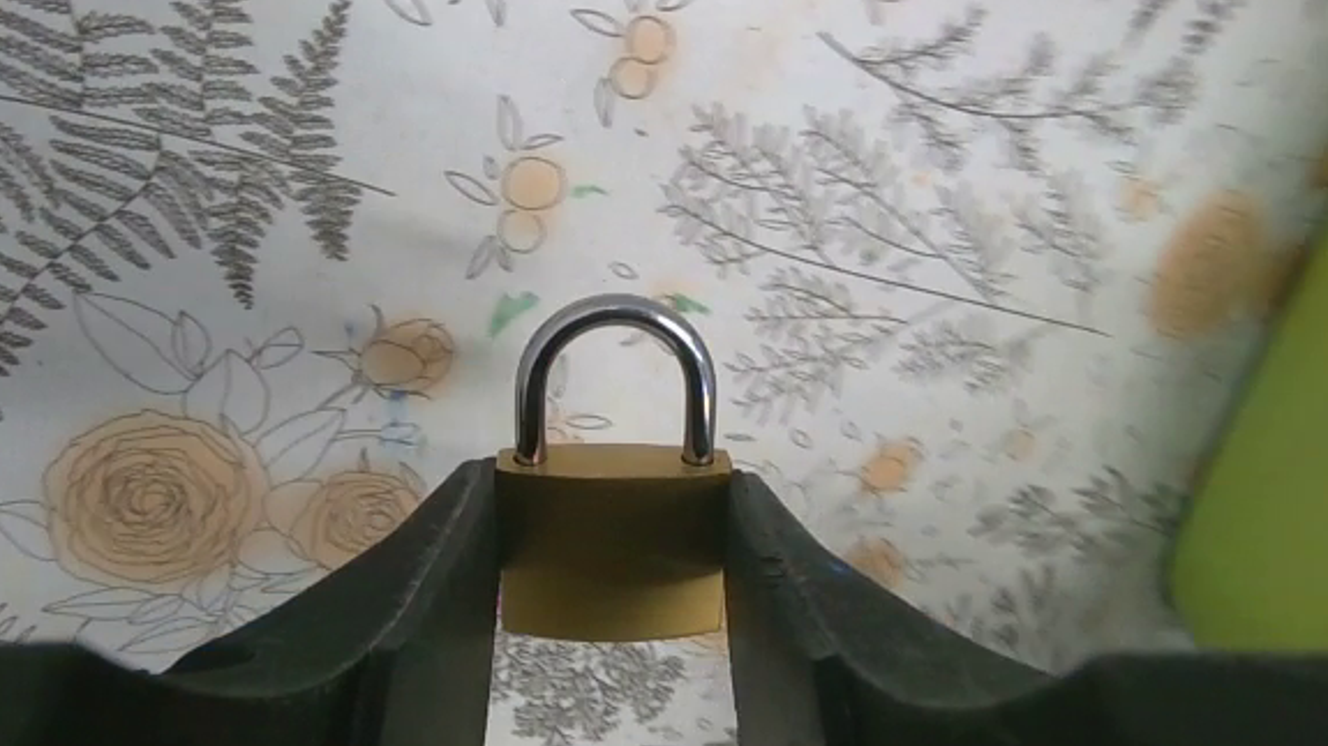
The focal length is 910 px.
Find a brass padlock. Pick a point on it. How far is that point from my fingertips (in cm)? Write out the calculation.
Where the fingertips would meet: at (613, 492), depth ≈ 14.9 cm
Brass padlock: at (610, 530), depth ≈ 14.1 cm
Forward = object depth − fingertip depth = 14.1 − 14.9 = -0.8 cm
Right of the fingertips ≈ 0.0 cm
Down from the fingertips ≈ 0.5 cm
Distance = √(forward² + right² + down²) = √((-0.8)² + 0.0² + 0.5²) = 0.9 cm
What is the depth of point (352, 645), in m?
0.079
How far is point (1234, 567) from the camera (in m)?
0.288
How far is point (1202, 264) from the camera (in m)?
0.270
